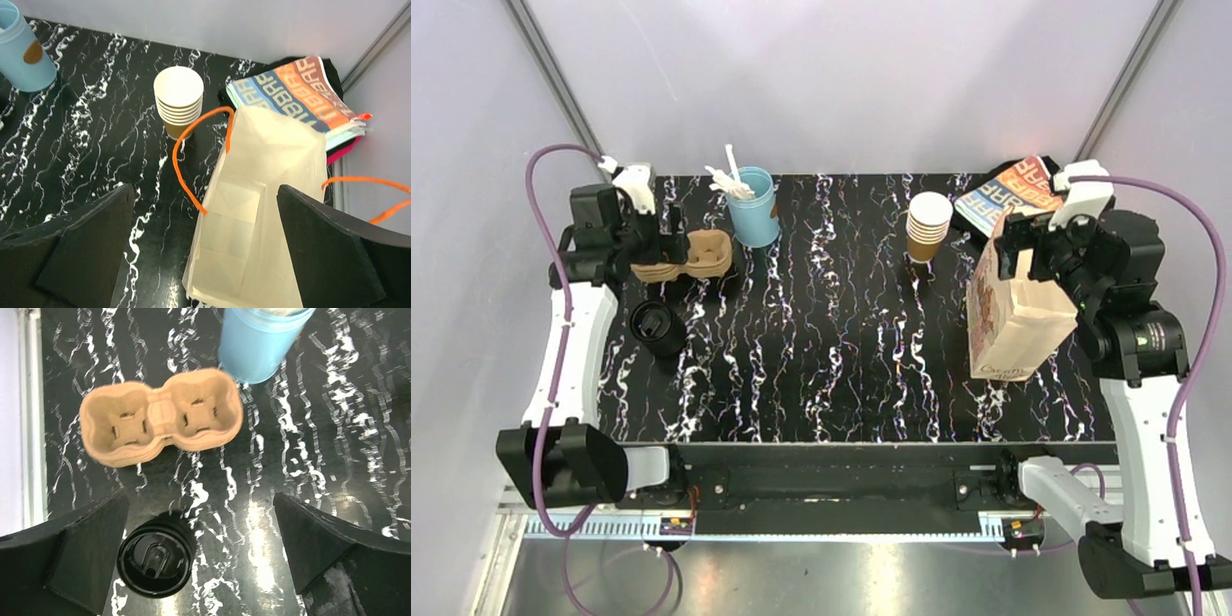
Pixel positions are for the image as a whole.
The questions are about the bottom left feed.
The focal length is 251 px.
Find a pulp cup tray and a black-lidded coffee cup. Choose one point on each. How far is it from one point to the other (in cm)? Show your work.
Pulp cup tray: at (160, 414), depth: about 33.3 cm
Black-lidded coffee cup: at (156, 564), depth: about 31.0 cm
Gap across the image: about 19.2 cm
Depth gap = 33.3 - 31.0 = 2.3 cm
Distance = sqrt(gap across the image^2 + depth gap^2) = sqrt(19.2^2 + 2.3^2) = 19.3 cm
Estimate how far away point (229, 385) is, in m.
0.345
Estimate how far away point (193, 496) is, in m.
0.395
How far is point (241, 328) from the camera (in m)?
0.303
